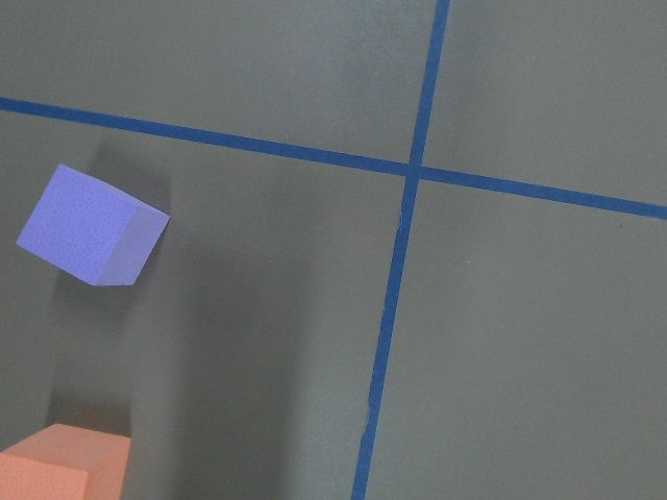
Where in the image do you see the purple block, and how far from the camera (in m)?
(92, 240), 0.317 m

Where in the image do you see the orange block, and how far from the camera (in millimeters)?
(63, 467), 308 millimeters

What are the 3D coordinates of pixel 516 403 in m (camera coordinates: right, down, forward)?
(0.140, 0.119, 0.368)

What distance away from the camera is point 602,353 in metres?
0.369

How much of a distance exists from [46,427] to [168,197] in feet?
0.665

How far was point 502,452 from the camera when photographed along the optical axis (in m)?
0.367

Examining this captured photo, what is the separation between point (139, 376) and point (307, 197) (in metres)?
0.192

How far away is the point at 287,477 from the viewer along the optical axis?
36.8 cm

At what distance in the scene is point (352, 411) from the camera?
1.214 ft

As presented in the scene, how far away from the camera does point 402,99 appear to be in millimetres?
382

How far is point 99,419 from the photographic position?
14.66 inches

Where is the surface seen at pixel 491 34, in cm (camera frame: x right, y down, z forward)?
(12.6, -17.0, 38.3)

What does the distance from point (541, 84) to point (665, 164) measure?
0.115 m

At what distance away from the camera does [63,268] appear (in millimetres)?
317

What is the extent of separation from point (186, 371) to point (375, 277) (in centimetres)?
16.4

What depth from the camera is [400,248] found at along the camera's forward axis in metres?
0.376
